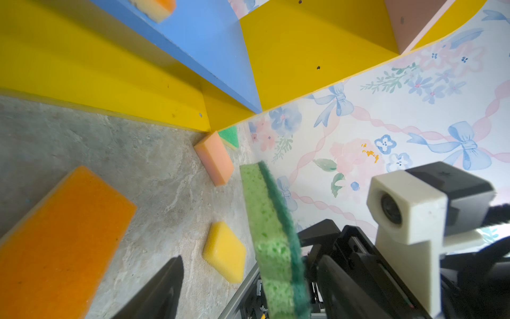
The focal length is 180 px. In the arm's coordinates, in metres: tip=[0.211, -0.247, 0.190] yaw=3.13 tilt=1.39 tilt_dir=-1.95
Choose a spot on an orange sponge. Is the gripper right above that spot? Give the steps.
Orange sponge: at (57, 249)
Going straight down, the gripper lands at: (84, 288)
Error right in the image ≈ -0.029 m
Error up in the image ≈ 0.021 m
Image right, in the arm's axes = (cos(yaw), sin(yaw)) = (cos(3.13), sin(3.13)) = (-1.000, 0.012)
Image up, in the arm's axes = (-sin(yaw), cos(yaw)) = (-0.012, -1.000)
Move = error right * image right + error up * image up = -0.029 * (-1.000, 0.012) + 0.021 * (-0.012, -1.000) = (0.029, -0.021) m
New position = tip + move = (0.211, -0.247) + (0.029, -0.021) = (0.240, -0.268) m
Distance to move = sqrt(0.029^2 + (-0.021)^2) = 0.036 m
Lined up (within 0.02 m)? 0.036 >= 0.02, so no
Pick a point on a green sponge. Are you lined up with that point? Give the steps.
Green sponge: at (231, 137)
Going straight down, the gripper lands at: (84, 288)
Error right in the image ≈ 0.196 m
Error up in the image ≈ 0.361 m
Image right, in the arm's axes = (cos(yaw), sin(yaw)) = (cos(3.13), sin(3.13)) = (-1.000, 0.012)
Image up, in the arm's axes = (-sin(yaw), cos(yaw)) = (-0.012, -1.000)
Move = error right * image right + error up * image up = 0.196 * (-1.000, 0.012) + 0.361 * (-0.012, -1.000) = (-0.200, -0.359) m
New position = tip + move = (0.211, -0.247) + (-0.200, -0.359) = (0.011, -0.606) m
Distance to move = sqrt((-0.200)^2 + (-0.359)^2) = 0.411 m
Lined up (within 0.02 m)? 0.411 >= 0.02, so no
